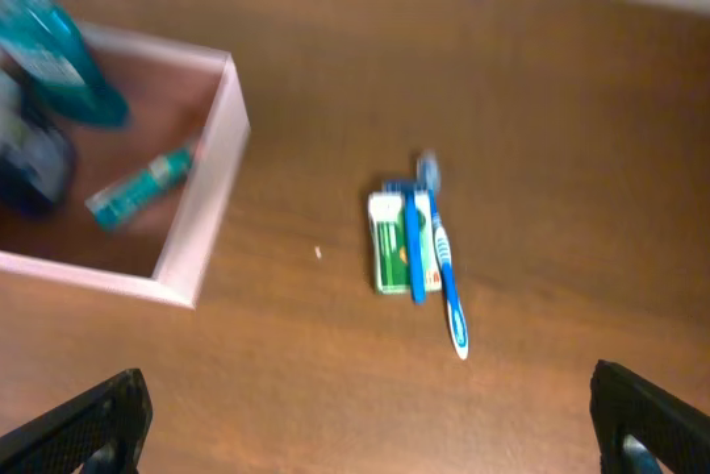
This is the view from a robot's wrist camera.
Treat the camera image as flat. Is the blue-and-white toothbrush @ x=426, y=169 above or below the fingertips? above
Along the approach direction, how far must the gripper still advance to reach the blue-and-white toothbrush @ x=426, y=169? 326 millimeters
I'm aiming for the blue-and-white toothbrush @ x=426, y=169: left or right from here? right
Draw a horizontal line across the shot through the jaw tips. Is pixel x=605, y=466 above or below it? below
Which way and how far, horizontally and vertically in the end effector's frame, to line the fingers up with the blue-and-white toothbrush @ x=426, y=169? right by 67 millimeters and down by 40 millimeters
